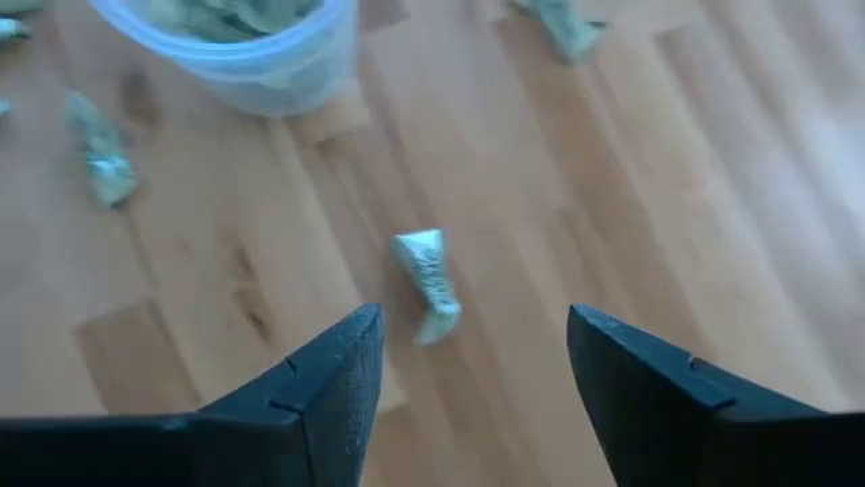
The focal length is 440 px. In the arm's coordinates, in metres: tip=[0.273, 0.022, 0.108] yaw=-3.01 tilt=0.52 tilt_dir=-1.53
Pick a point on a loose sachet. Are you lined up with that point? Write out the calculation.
Loose sachet: pixel (427, 282)
Going straight down, the gripper lands at: (448, 317)
Error right in the image: about -0.011 m
Error up in the image: about 0.019 m
Image right, in the arm's axes = (cos(yaw), sin(yaw)) = (cos(-3.01), sin(-3.01)) = (-0.991, -0.131)
Image up, in the arm's axes = (-sin(yaw), cos(yaw)) = (0.131, -0.991)
Move = error right * image right + error up * image up = -0.011 * (-0.991, -0.131) + 0.019 * (0.131, -0.991) = (0.013, -0.017) m
New position = tip + move = (0.273, 0.022) + (0.013, -0.017) = (0.286, 0.005) m
Distance to move = sqrt(0.013^2 + (-0.017)^2) = 0.021 m
Lined up (within 0.02 m)? 0.021 >= 0.02, so no
